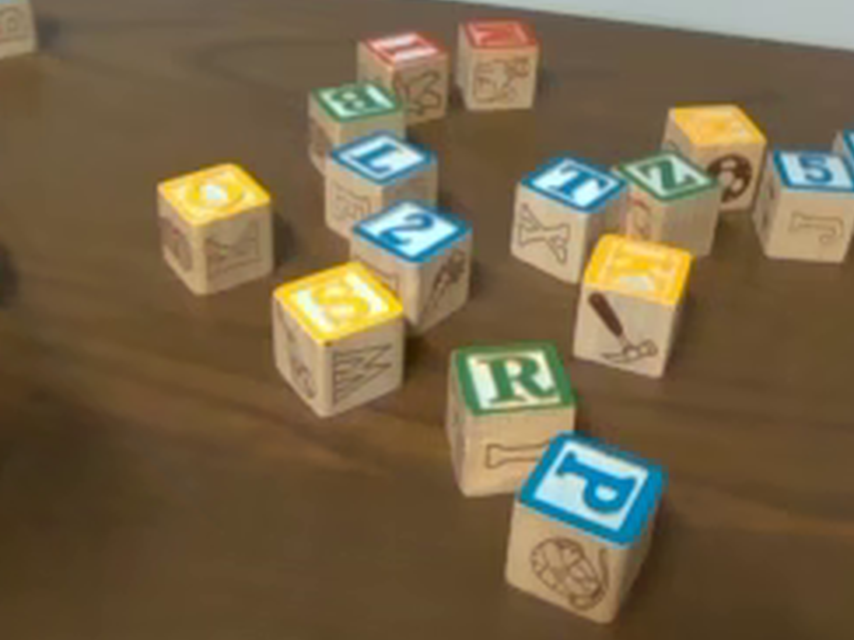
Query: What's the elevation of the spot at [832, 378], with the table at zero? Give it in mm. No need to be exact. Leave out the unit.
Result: 0
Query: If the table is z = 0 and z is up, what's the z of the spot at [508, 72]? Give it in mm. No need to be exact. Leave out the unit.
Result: 18
